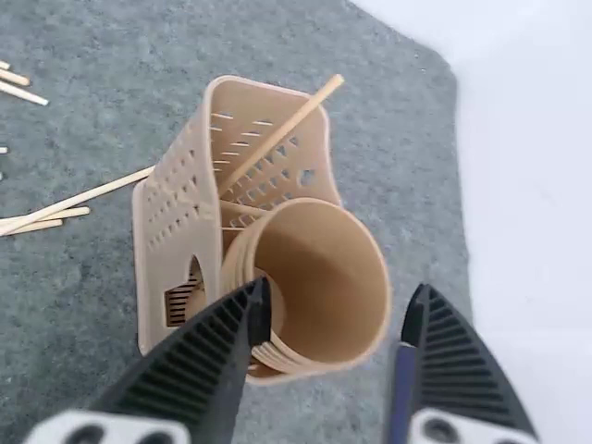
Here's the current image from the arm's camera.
How far back from the lens is the basket seen at (175, 212)?
Options: 0.18 metres | 0.25 metres
0.25 metres

Find the distance between the point at (297, 328) and the basket seen at (175, 212).
Options: 0.10 metres | 0.05 metres
0.10 metres

Camera distance of the point at (87, 247)?
Options: 0.08 metres | 0.16 metres | 0.30 metres | 0.57 metres
0.30 metres

Tell me the distance between the camera and the point at (107, 354).
Options: 0.29 metres | 0.15 metres
0.29 metres

what is distance of the point at (18, 302) to the camera
Options: 0.27 metres | 0.98 metres | 0.51 metres
0.27 metres

What's the 3D distance the point at (21, 166) to the point at (537, 164)?
Options: 1.15 metres | 0.53 metres | 2.49 metres
0.53 metres

Need depth of the point at (159, 326) from the camera.
Options: 0.28 metres | 0.57 metres
0.28 metres

What's the camera depth reading for the point at (21, 166)?
Options: 0.14 metres | 0.20 metres | 0.29 metres
0.29 metres

